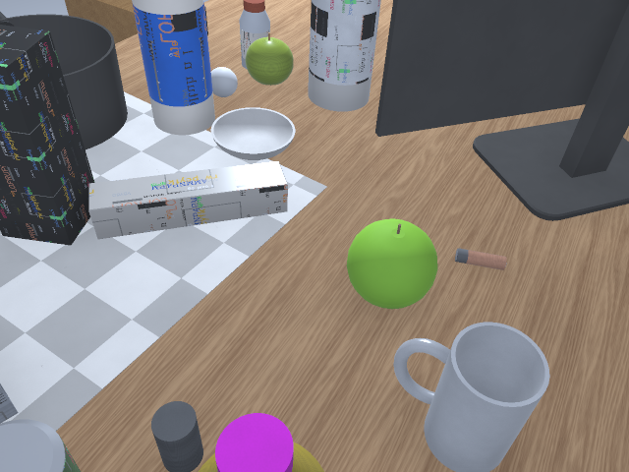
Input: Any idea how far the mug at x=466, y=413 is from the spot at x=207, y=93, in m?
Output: About 0.495 m.
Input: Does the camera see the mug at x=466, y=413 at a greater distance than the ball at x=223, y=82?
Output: No.
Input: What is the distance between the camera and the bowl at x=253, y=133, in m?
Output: About 0.701 m.
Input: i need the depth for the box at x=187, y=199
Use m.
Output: About 0.554 m.
